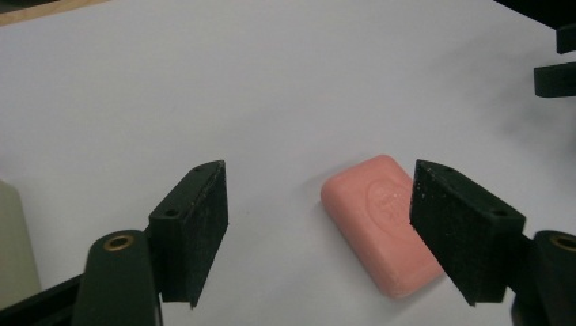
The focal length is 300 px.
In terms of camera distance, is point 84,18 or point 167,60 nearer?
point 167,60

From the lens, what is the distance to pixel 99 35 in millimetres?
290

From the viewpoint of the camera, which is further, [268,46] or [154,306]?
[268,46]

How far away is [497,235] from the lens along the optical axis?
6.7 centimetres

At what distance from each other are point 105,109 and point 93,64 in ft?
0.204

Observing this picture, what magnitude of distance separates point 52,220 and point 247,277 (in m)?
0.129

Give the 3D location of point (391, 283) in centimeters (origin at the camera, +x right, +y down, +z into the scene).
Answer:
(5.3, 6.2, 15.1)

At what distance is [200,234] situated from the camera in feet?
0.252

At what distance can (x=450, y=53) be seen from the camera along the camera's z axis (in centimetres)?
30.4

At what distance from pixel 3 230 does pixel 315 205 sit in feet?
0.581

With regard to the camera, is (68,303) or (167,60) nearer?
(68,303)

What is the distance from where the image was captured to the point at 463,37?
322mm

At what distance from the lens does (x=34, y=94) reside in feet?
0.793

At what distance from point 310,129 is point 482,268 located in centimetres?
17.7

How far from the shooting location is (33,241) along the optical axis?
0.176m

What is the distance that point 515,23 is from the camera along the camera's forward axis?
0.344 meters

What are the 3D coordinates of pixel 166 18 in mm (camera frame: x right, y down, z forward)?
(-130, -155, 313)

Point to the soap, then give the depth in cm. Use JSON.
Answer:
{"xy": [379, 224], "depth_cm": 16.3}
